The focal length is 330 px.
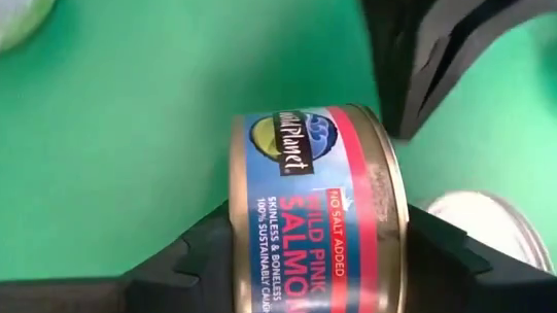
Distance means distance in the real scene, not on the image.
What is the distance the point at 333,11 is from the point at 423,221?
0.505 feet

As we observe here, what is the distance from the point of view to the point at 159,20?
0.555 feet

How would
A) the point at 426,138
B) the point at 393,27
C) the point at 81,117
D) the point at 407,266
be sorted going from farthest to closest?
the point at 426,138 > the point at 81,117 > the point at 393,27 > the point at 407,266

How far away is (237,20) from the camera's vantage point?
0.180 m

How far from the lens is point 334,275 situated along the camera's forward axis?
0.259ft

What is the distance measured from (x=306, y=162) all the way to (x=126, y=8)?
5.41 inches

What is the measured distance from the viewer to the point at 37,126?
14.5cm

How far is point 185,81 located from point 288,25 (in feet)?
0.221

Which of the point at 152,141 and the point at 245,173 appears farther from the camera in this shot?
the point at 152,141

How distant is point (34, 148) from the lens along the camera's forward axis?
143 mm

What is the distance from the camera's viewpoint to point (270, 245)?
0.079 meters

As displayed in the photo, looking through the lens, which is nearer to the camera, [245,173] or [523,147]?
[245,173]

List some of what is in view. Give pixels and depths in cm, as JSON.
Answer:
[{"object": "blue-and-red salmon label", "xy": [321, 213], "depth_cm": 8.1}]

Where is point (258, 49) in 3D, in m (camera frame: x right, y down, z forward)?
(-0.010, -0.057, 0.180)

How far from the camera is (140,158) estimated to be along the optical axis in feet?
0.502

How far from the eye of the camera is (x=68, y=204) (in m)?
0.142

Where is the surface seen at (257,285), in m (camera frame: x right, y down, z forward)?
(-0.005, 0.030, 0.078)

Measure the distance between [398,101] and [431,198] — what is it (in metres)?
0.078
